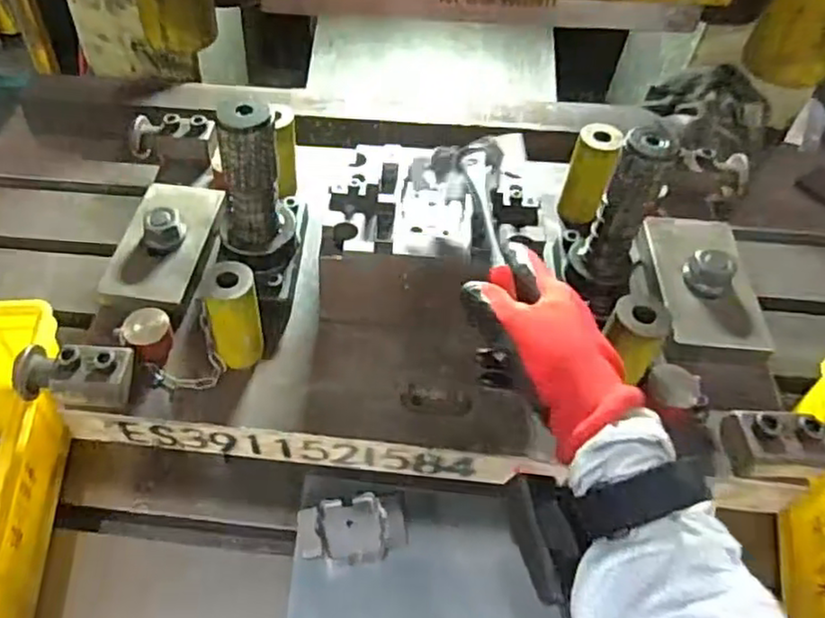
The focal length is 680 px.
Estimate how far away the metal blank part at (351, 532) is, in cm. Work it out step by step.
Edges: (296, 540), (406, 525)
Actual span ≈ 9.7 cm
Apparent span = sqrt((406 - 296)^2 + (540 - 525)^2) = 111 px
Distance = focal length * actual span / apparent span = 680 * 9.7 / 111 = 59.4 cm
